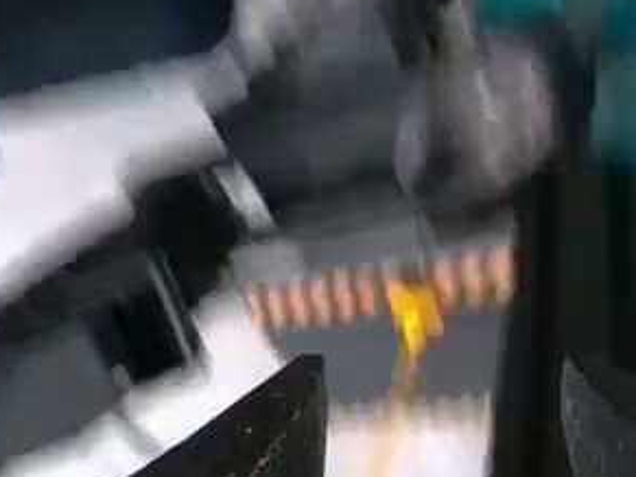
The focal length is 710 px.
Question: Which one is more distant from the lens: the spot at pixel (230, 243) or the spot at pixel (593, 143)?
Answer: the spot at pixel (230, 243)

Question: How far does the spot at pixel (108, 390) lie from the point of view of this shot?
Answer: 35.1 cm

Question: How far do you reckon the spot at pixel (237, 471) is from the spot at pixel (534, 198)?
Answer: 11.5 cm

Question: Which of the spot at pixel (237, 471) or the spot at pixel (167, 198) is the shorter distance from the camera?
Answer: the spot at pixel (237, 471)

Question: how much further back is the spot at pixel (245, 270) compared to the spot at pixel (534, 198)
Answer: 25.4 cm

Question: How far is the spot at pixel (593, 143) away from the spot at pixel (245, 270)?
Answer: 27.7 cm

